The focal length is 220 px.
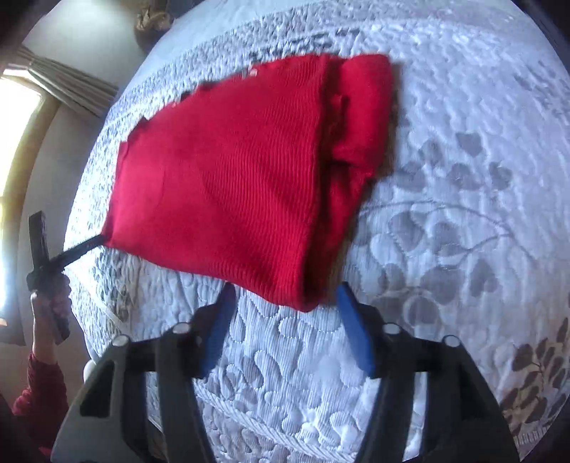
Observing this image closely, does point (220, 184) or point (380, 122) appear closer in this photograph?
point (380, 122)

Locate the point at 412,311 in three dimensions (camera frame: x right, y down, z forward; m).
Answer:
(0.080, 0.049, 0.116)

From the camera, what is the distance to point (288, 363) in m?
0.14

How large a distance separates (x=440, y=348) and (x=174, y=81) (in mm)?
589

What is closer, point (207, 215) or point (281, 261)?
point (281, 261)

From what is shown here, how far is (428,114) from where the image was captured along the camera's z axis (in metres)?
0.14

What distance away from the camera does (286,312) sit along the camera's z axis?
15.9 centimetres

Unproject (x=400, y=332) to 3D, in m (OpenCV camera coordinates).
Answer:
(0.045, 0.039, 0.071)

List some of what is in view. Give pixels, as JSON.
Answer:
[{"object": "plain pale wall", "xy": [82, 32]}, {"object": "window", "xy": [14, 150]}]

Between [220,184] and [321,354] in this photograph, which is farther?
[220,184]

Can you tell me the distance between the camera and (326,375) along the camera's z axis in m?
0.13

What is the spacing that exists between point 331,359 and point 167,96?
530 mm

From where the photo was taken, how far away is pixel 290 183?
0.513 feet

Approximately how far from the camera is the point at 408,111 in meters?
0.15

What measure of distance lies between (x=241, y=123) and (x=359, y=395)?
25.2 centimetres

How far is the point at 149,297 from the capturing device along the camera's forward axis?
23.2cm

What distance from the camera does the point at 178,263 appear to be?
201mm

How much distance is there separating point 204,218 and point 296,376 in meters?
0.15
